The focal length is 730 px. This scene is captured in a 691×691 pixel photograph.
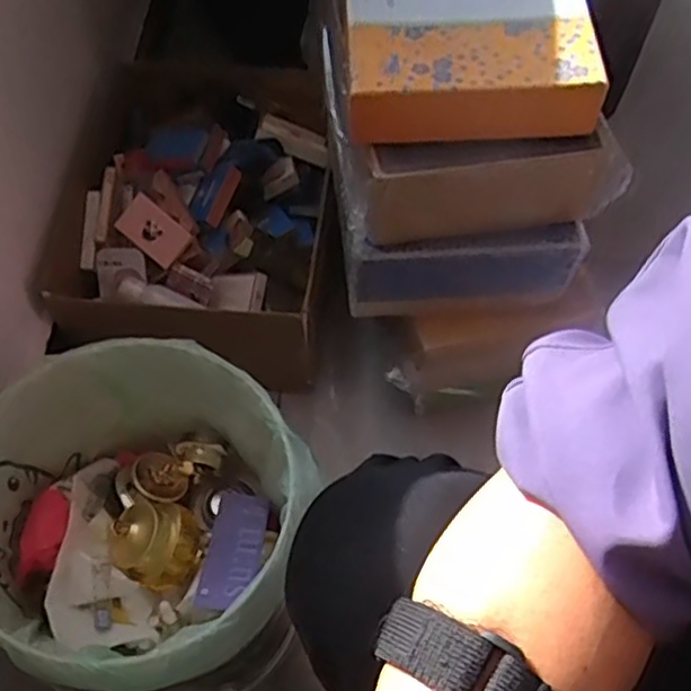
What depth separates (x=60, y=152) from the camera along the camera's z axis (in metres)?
0.825

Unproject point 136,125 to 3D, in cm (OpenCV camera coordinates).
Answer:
(-24.1, -24.3, 88.8)

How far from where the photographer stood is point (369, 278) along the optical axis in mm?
661

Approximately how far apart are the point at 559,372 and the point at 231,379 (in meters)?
0.340

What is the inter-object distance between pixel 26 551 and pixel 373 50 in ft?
1.517

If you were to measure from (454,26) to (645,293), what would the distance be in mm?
419

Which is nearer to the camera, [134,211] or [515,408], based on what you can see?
[515,408]

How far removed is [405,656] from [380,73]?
0.458 metres

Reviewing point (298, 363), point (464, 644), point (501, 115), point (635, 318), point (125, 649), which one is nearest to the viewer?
point (464, 644)

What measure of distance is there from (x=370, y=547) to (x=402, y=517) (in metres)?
0.018

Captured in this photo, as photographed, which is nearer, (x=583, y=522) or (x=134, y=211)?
(x=583, y=522)

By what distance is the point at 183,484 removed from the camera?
621mm

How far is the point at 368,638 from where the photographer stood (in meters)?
0.258

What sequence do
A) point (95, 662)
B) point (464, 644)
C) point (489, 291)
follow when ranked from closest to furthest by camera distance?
point (464, 644), point (95, 662), point (489, 291)

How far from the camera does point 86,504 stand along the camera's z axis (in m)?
0.580

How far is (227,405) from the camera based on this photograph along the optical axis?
582 mm

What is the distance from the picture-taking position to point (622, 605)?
0.216 metres

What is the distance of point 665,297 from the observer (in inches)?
9.11

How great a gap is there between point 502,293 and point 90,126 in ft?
1.595

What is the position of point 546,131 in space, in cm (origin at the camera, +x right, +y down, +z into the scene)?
(15.0, -15.5, 59.5)

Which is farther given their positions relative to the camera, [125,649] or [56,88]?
[56,88]

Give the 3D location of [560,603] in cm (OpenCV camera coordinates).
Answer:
(6.5, 7.8, 21.3)

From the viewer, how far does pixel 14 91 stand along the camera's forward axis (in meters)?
0.773
